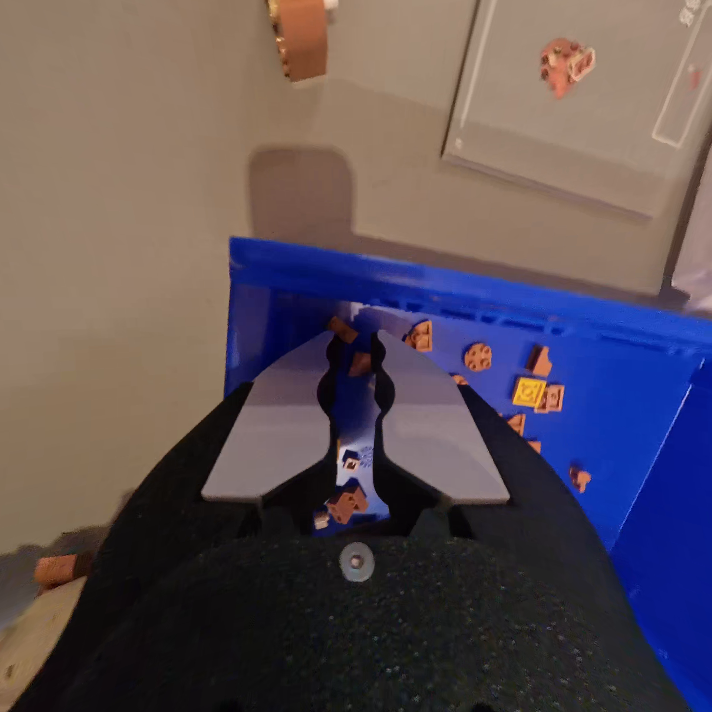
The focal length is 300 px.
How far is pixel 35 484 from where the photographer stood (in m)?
0.16

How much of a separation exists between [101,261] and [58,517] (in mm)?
149

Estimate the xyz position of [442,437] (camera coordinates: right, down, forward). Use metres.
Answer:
(0.022, 0.021, 0.078)

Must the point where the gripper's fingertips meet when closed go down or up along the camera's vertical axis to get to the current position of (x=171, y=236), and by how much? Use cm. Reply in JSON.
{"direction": "up", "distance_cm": 4.6}

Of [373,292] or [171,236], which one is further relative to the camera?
[171,236]

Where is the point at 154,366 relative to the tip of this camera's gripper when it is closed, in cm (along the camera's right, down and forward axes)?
(-10.4, 1.5, 1.1)

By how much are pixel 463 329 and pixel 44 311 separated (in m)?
0.21

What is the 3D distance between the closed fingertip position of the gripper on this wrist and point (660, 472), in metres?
0.24

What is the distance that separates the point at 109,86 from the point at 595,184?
22.8cm

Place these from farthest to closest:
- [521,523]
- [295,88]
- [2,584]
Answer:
1. [2,584]
2. [295,88]
3. [521,523]

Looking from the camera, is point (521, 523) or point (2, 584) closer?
point (521, 523)

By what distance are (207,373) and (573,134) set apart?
22.1 cm

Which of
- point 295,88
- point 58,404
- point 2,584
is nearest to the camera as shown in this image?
point 295,88

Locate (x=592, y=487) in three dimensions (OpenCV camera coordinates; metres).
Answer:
(0.165, 0.092, 0.209)

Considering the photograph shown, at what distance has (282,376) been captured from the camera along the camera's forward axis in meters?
0.10

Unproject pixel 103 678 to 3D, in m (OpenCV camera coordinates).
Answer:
(-0.032, 0.041, 0.038)

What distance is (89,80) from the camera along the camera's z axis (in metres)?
0.12

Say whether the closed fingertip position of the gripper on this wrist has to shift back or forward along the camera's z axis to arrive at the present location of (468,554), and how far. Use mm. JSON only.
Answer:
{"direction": "back", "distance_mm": 93}

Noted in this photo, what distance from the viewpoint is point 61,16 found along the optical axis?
114mm

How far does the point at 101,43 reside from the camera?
118mm

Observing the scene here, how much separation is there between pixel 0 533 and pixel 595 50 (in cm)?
39.5

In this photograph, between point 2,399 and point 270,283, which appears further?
point 2,399

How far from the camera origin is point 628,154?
0.15 metres

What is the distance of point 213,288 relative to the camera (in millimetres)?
148

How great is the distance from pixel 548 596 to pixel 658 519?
9.72 inches

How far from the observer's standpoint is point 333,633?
0.04 metres

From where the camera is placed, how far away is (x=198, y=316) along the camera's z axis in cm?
15.1
